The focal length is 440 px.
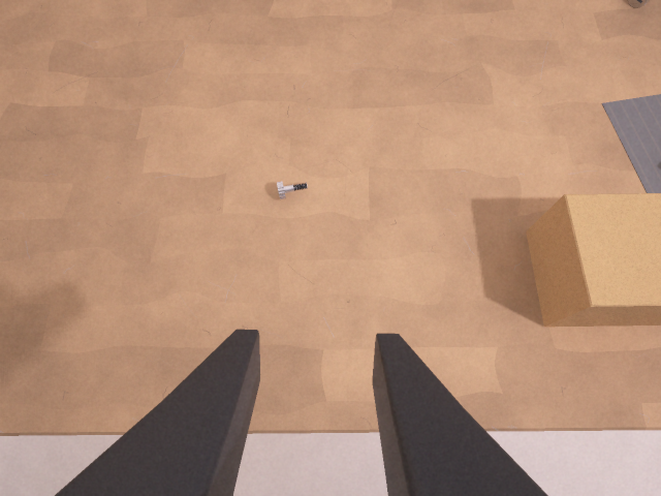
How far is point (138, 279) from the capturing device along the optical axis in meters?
0.34

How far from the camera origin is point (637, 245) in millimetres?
278

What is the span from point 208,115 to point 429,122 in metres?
0.20

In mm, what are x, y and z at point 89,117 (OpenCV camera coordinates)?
(-215, -117, 392)

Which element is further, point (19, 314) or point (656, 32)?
point (656, 32)

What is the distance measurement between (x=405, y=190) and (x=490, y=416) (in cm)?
18.1

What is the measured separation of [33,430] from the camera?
0.30 meters

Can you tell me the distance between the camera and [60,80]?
0.41 meters

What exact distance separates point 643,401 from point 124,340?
0.37 m

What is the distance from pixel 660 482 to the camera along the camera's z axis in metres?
0.89

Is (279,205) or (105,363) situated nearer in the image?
(105,363)

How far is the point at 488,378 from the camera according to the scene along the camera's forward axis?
30.9 cm

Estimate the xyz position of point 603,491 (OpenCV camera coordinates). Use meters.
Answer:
(0.552, 0.491, 0.885)

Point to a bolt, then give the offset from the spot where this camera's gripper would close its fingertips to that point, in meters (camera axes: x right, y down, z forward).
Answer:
(289, 188), offset (-0.029, -0.078, 0.230)

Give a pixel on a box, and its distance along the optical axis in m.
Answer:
[599, 260], 0.274 m

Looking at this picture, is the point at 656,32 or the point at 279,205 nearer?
the point at 279,205

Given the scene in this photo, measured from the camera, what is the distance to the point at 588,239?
279 millimetres

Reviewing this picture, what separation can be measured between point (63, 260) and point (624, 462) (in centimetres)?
108.0

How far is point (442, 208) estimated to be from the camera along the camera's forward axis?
35.8 centimetres
